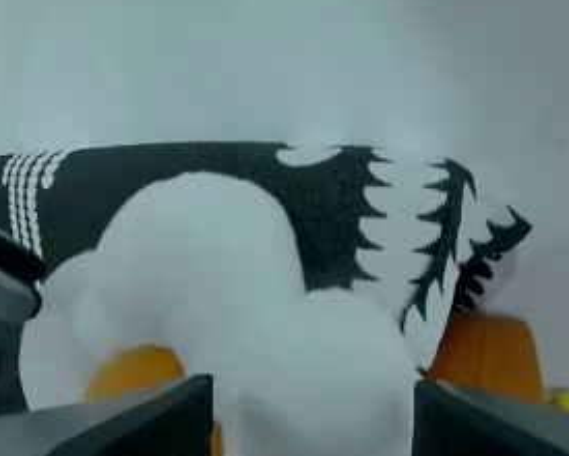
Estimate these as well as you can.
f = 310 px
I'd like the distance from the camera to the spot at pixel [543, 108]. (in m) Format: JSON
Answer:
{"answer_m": 0.14}
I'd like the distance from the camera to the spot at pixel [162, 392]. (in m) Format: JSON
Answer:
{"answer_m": 0.08}
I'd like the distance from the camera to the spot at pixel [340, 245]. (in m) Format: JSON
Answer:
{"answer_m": 0.18}
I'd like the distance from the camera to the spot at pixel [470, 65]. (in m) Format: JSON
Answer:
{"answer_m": 0.16}
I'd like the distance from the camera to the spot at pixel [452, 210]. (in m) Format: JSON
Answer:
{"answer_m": 0.16}
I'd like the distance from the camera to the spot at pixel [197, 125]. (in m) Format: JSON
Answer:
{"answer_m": 0.29}
